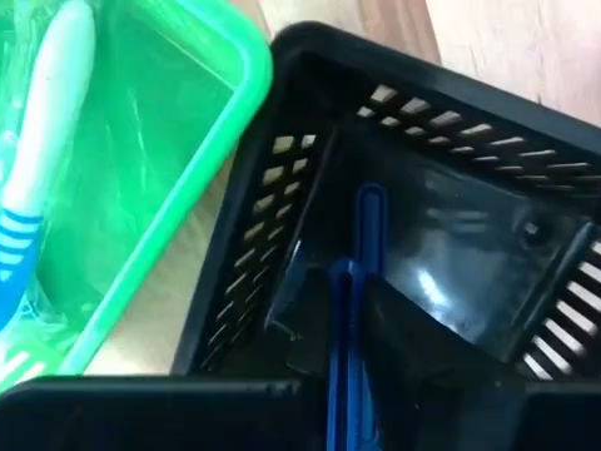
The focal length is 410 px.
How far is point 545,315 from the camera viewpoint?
13.5 cm

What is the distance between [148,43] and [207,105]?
0.029 m

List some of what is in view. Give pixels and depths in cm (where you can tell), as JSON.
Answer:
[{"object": "blue-handled razor", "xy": [367, 238]}, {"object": "wrapped toothbrush", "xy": [23, 188], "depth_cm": 13.0}, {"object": "basket", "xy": [467, 139], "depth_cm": 9.5}]

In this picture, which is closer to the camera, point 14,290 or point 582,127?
point 582,127

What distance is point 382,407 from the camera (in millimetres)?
75

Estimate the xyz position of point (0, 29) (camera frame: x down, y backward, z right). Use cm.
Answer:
(-6.7, -13.8, -10.2)

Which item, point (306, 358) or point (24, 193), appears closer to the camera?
point (306, 358)

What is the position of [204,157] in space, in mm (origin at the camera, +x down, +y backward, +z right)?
(-13, -78, -18)

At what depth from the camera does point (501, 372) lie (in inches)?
2.24

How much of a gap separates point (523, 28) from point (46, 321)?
198mm

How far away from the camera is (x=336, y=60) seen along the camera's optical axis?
0.246 feet

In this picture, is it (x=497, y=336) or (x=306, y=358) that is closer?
(x=306, y=358)

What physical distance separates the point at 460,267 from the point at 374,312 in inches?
2.77

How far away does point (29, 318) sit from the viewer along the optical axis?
0.156 metres

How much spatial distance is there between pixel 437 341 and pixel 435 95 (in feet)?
0.141

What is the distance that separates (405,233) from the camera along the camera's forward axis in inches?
5.39

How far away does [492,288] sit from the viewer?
13.8 cm

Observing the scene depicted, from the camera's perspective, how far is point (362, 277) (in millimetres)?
107
